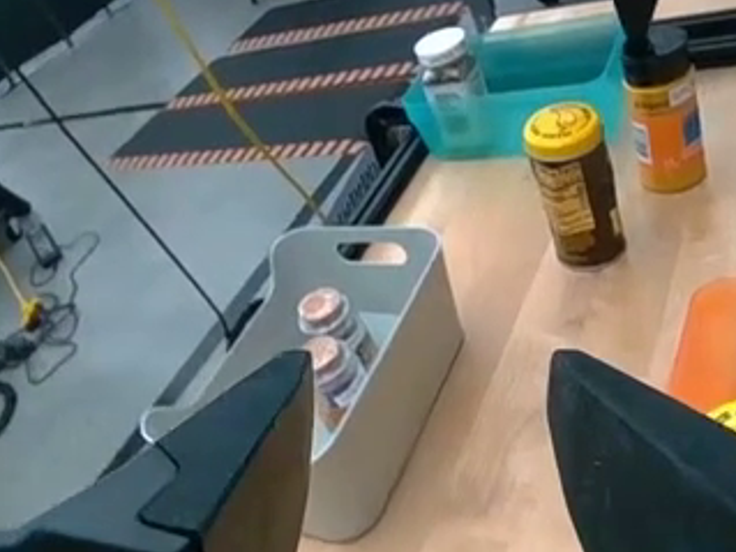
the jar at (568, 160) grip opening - 0.047m.
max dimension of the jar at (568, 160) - 0.113m.
